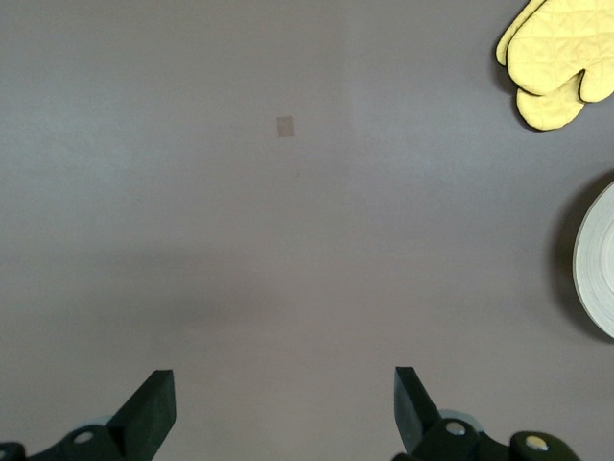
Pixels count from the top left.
Input: The spot at [481, 109] — depth?
[1] 56 cm
[2] 85 cm
Output: 1
Input: Is distance camera to the mitt near [556, 62] smaller than 23 cm?
[1] No
[2] Yes
Output: 1
Input: Find the distance between the mitt near [556, 62] and the spot at [324, 216].
[1] 39 cm
[2] 73 cm
Output: 1
Input: What's the z-distance of the spot at [324, 216] from the camera?
[1] 57 cm
[2] 34 cm
Output: 1
Input: camera to the spot at [225, 279] distance pls
[1] 59 cm
[2] 113 cm
Output: 1
Input: Please report the distance between the lens and the spot at [417, 152].
[1] 104 cm
[2] 56 cm
Output: 2
Input: 130 cm: is the spot at [263, 105] farther than that from the camera?
[1] Yes
[2] No
Output: 2
Input: In this picture, how far from the camera is the spot at [475, 187]?
[1] 35 cm
[2] 57 cm
Output: 2
